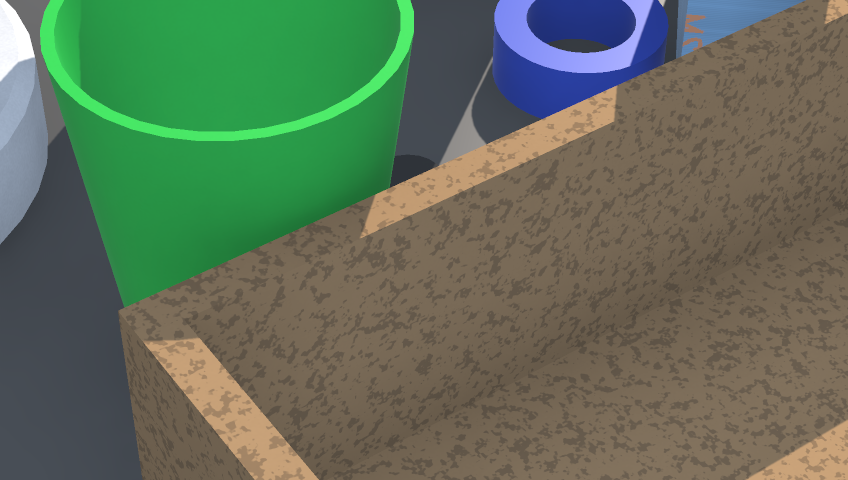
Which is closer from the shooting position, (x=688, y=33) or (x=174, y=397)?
(x=174, y=397)

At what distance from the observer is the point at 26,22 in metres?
0.578

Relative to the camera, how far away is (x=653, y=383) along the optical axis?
466 mm

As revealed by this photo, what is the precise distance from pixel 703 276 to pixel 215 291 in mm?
155

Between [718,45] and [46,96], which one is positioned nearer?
[718,45]

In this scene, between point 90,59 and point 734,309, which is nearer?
point 90,59

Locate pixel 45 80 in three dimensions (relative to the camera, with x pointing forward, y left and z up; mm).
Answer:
(557, 112, 47)

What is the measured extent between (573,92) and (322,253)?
16.1 cm

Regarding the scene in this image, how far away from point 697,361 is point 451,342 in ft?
0.229

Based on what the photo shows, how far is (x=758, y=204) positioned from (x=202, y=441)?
0.595 feet

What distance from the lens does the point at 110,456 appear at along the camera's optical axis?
45.1cm

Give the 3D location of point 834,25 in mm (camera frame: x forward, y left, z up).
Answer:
(458, -100, 52)

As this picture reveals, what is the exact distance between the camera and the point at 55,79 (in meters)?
0.396

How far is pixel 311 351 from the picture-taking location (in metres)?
0.411

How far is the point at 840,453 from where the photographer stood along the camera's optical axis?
17.72 inches

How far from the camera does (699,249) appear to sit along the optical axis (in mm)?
481

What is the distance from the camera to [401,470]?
1.460 feet
